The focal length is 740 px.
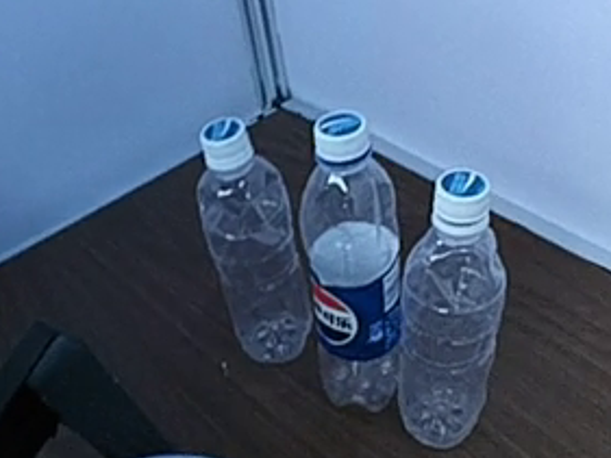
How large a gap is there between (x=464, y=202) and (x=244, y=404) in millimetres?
262

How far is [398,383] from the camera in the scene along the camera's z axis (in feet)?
1.640

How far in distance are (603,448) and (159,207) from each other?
0.495 meters

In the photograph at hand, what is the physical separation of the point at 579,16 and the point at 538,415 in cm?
30.4

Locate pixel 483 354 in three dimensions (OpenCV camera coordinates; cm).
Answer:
(11.1, 7.9, 44.7)

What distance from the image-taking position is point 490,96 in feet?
2.198

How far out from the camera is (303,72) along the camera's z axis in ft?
2.912

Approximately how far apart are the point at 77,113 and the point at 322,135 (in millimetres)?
456

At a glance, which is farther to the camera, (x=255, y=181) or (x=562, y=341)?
(x=562, y=341)

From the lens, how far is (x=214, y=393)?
56.8 cm

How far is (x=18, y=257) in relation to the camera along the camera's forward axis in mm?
724

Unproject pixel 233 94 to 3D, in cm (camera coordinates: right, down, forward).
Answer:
(-8.9, -16.8, 91.0)

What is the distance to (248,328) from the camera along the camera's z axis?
0.564 metres

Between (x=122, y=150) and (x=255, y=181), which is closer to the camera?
(x=255, y=181)

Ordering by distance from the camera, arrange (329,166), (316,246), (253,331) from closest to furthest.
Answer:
(329,166), (316,246), (253,331)

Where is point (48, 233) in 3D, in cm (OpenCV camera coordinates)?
(-29.4, 0.9, 81.6)

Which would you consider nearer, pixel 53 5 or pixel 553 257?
pixel 553 257

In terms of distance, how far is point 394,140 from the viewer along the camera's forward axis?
2.679 ft

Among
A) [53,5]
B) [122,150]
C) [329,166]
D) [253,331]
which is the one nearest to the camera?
[329,166]

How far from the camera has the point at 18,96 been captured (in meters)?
0.717

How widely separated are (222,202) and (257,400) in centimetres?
17.1

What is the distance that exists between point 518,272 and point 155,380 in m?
0.320

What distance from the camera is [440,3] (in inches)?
25.79
